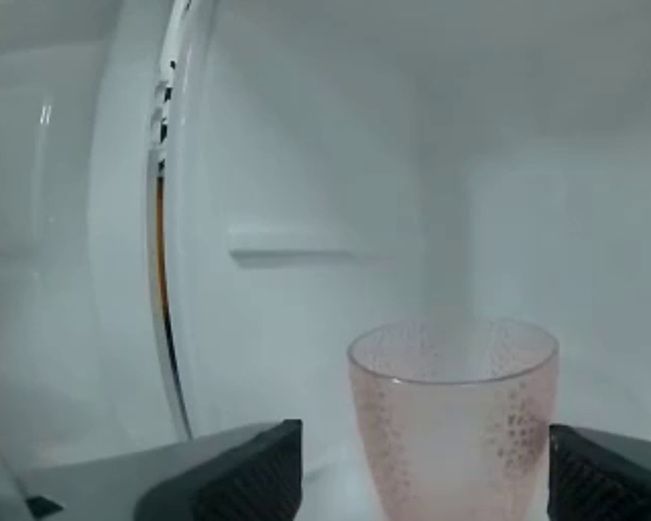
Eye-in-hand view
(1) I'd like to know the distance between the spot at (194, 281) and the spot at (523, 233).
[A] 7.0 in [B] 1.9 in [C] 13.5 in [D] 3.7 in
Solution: [A]
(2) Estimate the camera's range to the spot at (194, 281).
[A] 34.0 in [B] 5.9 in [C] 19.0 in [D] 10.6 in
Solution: [B]
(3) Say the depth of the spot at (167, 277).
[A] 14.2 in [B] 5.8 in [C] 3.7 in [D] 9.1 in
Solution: [B]
